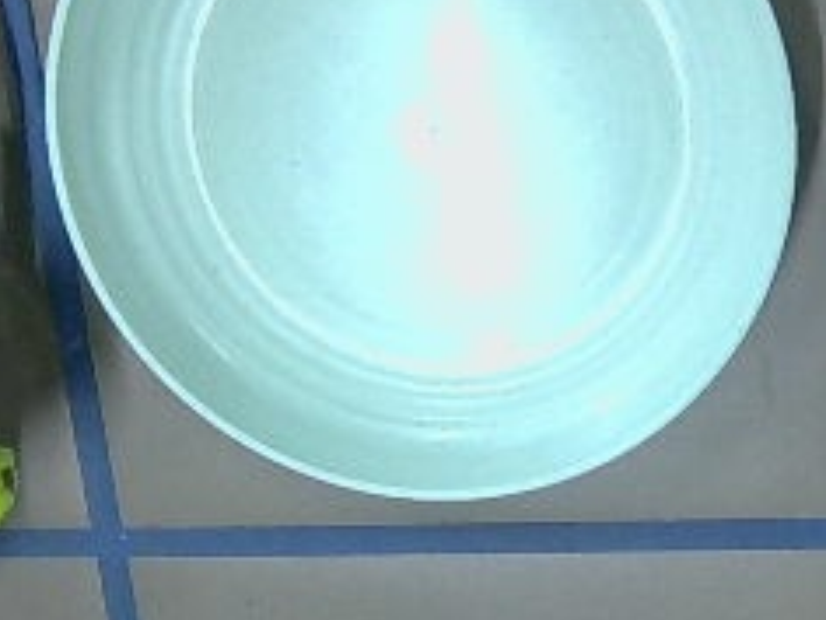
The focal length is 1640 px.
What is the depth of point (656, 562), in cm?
48.2
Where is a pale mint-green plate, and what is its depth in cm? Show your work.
Position in the image: (425, 113)
Edges: (47, 122), (792, 122)
Size in pixels = 792 - 47 = 745 px
True size ≈ 19.5 cm
Distance = focal length × true size / size in pixels = 1640 × 19.5 / 745 = 42.9 cm
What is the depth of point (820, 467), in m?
0.467
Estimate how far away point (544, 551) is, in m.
0.484
